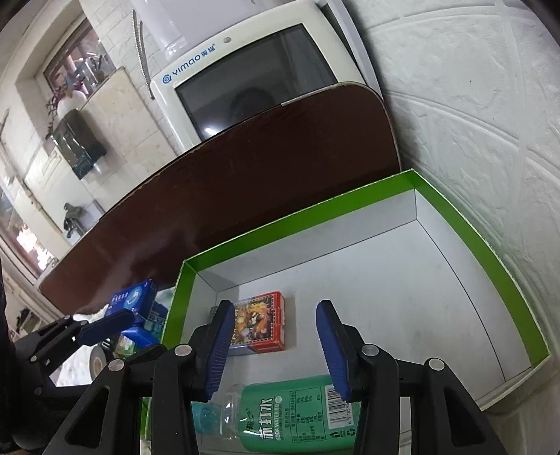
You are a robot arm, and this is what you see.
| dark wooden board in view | Y |
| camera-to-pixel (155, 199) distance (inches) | 9.0 |
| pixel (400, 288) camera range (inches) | 7.5 |
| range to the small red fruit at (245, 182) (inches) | Not in this picture |
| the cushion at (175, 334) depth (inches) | No cushion visible |
